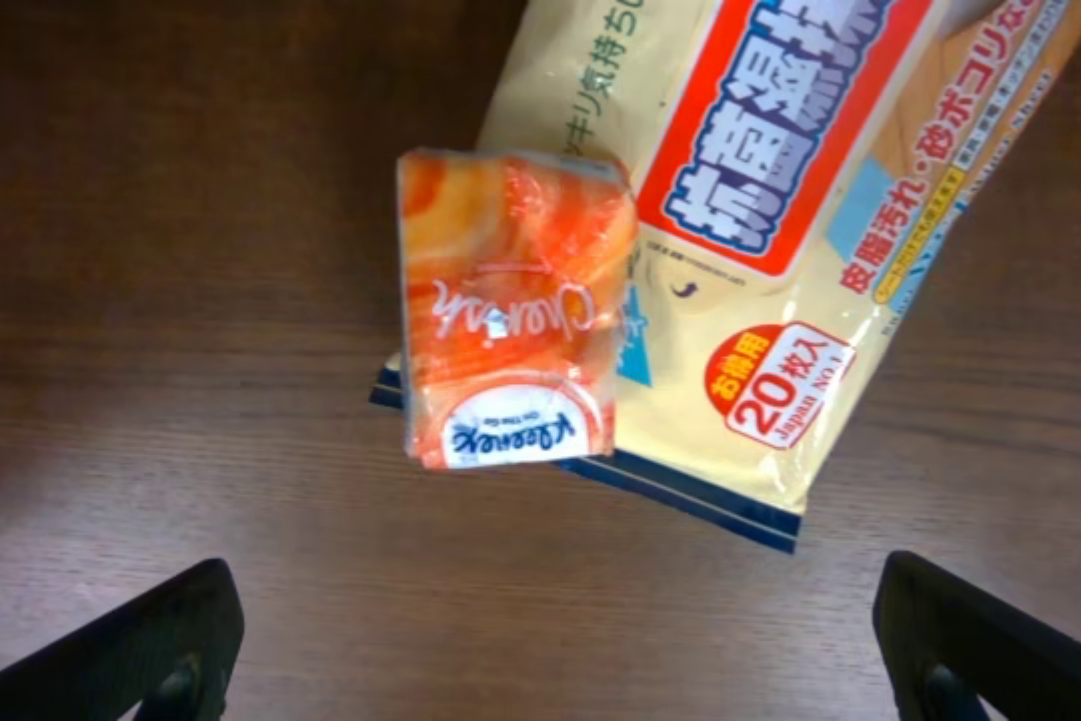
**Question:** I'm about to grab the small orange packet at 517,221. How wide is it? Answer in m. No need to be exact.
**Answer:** 0.05 m

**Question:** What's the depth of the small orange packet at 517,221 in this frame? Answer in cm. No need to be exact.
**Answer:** 14 cm

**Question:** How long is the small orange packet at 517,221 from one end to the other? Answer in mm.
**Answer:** 72 mm

